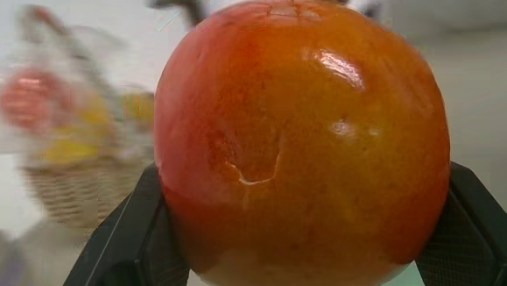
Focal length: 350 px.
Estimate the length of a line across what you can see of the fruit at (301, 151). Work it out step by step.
True span ≈ 5.9 cm
Opposite edges: (155, 151), (448, 151)
Span in pixels = 448 − 155 = 293 px
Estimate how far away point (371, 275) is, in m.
0.069
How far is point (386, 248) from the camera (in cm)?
6.6
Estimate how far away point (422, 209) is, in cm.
6.7
